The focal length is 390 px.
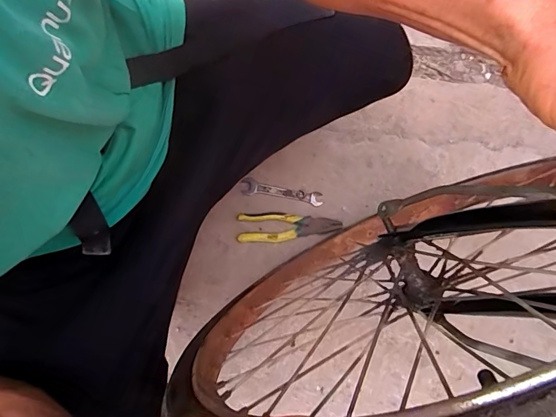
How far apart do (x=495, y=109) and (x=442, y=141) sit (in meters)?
0.135

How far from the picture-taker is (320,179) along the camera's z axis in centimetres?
78.5

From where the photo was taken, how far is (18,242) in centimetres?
32.2

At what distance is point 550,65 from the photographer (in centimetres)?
20.0

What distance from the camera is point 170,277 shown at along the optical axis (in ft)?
1.508

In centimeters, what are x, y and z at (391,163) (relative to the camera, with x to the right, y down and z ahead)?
(22.9, -9.2, 79.3)

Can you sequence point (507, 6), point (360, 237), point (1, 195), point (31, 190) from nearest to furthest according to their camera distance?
point (507, 6) → point (1, 195) → point (31, 190) → point (360, 237)

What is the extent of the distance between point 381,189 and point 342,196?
80 mm

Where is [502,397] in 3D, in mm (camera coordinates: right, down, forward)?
(112, 94, 200)

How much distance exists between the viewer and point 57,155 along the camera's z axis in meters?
0.305

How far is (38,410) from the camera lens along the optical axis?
32.3 centimetres

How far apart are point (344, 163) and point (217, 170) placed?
1.224 ft

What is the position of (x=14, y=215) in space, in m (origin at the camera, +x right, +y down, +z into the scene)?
(-0.196, 0.005, 0.296)

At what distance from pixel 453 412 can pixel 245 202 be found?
59.8cm

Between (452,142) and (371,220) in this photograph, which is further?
(452,142)

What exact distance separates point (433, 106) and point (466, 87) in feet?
0.309

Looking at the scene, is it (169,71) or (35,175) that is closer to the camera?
(35,175)

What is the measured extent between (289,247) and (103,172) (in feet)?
1.383

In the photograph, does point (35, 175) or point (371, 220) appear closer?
point (35, 175)

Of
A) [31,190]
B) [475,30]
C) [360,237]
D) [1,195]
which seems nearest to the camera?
[475,30]

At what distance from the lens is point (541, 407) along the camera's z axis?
0.181 m

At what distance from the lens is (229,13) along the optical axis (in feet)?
1.598

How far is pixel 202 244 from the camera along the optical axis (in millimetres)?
768
